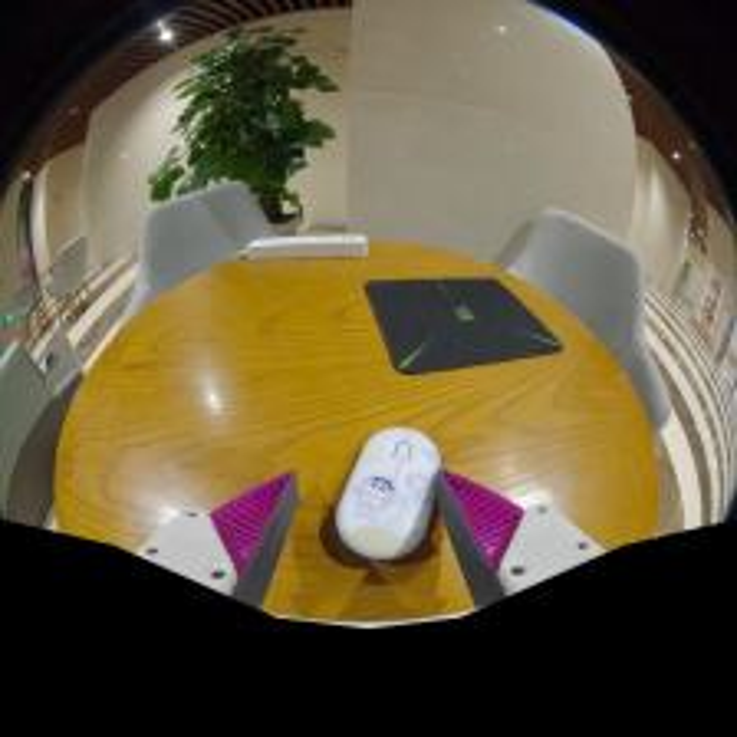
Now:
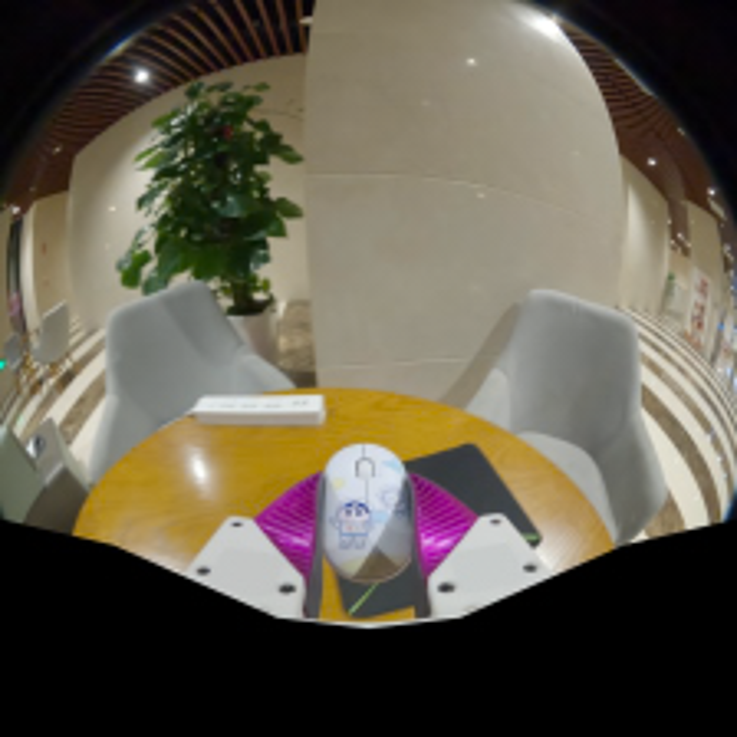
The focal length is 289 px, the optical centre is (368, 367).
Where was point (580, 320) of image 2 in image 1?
[589, 241]
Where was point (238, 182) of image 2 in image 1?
[277, 103]
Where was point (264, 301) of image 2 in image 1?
[292, 213]
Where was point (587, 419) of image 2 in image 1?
[594, 332]
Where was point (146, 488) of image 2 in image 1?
[190, 305]
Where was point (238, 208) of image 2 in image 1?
[277, 123]
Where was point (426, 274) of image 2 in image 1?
[452, 180]
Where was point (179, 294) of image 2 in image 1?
[218, 192]
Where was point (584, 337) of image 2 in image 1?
[592, 255]
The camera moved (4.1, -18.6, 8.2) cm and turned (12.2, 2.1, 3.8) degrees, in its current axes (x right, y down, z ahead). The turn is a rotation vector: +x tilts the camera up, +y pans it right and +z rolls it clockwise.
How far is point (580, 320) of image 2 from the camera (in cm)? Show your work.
In image 1: (589, 241)
Lens distortion: too large to triangulate
Estimated depth ≈ 75.4 cm
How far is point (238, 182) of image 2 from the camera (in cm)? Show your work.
In image 1: (277, 103)
Lens distortion: too large to triangulate
Estimated depth ≈ 103.5 cm
